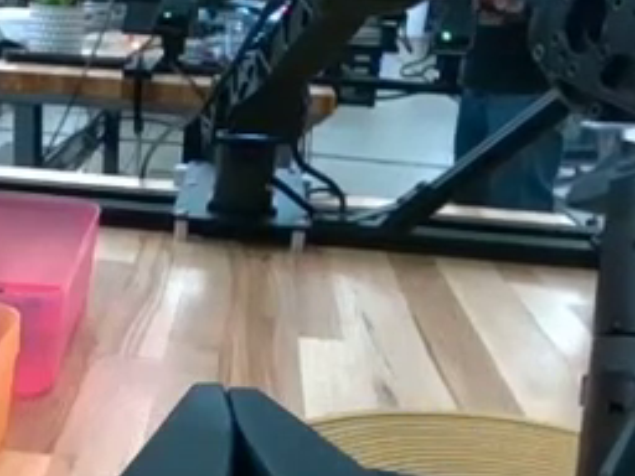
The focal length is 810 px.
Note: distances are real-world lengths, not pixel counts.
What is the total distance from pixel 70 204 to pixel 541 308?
15.02 inches

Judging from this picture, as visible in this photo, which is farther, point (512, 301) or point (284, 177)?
point (284, 177)

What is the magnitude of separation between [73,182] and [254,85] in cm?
24.7

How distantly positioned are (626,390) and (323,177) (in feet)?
1.987

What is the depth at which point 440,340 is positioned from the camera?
59.3cm

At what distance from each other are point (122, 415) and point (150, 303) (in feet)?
0.523

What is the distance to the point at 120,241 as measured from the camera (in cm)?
71.1

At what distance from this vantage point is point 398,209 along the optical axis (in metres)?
0.776

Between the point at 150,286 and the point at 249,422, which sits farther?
the point at 150,286

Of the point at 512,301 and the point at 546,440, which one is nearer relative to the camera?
the point at 546,440

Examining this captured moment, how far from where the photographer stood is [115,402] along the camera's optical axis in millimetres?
444

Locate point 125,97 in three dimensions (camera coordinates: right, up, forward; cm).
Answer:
(-39.4, 28.6, 161.5)

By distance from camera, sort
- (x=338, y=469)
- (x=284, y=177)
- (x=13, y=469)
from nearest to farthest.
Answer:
(x=338, y=469)
(x=13, y=469)
(x=284, y=177)

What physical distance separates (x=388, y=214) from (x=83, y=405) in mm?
408

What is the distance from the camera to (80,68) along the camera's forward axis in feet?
5.379

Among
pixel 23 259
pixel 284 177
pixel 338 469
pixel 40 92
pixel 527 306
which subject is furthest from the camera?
pixel 40 92

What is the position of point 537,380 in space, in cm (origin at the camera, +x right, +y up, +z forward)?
(13.9, -9.4, 55.3)

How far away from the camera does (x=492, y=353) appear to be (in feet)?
1.924

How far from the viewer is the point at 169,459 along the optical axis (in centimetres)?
7.7

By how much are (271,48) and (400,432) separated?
0.312 meters

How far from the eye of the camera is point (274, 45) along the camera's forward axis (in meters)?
0.615

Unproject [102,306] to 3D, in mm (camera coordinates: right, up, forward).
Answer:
(-157, -49, 568)

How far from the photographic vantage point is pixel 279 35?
1.967 ft
